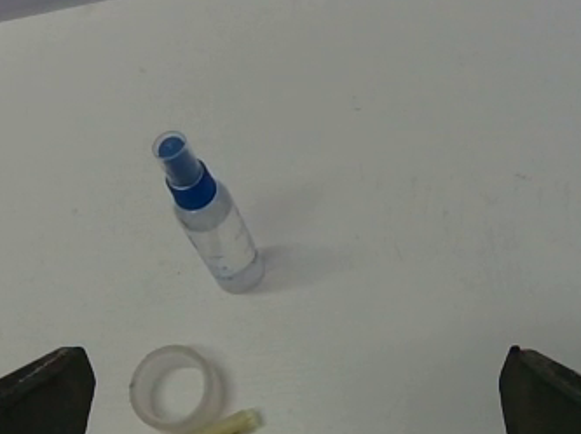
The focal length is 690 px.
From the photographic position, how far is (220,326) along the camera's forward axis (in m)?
0.42

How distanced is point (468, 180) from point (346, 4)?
189 mm

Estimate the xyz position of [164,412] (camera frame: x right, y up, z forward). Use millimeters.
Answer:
(-73, -114, 393)

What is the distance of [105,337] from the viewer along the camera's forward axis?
428 millimetres

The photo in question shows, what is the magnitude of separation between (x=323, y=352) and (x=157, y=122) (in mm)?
224

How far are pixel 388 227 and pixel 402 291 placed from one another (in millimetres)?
46

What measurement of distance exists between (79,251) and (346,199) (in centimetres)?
18.4

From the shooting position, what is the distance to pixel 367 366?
38.6cm

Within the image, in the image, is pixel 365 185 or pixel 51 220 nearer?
pixel 365 185

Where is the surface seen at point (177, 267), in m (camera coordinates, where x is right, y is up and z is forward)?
(-0.073, -0.033, 0.445)

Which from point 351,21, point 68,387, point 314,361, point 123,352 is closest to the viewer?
point 68,387

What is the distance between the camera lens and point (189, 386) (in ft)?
1.31

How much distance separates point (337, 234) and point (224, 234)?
3.60 inches

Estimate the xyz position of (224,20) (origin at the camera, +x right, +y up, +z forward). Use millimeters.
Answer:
(-53, 157, 561)

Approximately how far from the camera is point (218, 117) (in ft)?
1.67

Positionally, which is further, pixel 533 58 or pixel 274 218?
pixel 533 58

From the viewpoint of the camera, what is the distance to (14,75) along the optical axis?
0.57 meters

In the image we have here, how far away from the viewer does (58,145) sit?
1.718 feet

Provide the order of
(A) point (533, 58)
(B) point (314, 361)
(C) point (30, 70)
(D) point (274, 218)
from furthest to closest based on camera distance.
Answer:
(C) point (30, 70) > (A) point (533, 58) > (D) point (274, 218) > (B) point (314, 361)

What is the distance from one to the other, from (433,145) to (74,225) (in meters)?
0.25

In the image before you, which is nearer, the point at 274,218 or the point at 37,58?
the point at 274,218

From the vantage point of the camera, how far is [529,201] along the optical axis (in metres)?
0.42

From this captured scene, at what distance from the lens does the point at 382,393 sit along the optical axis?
37.6cm
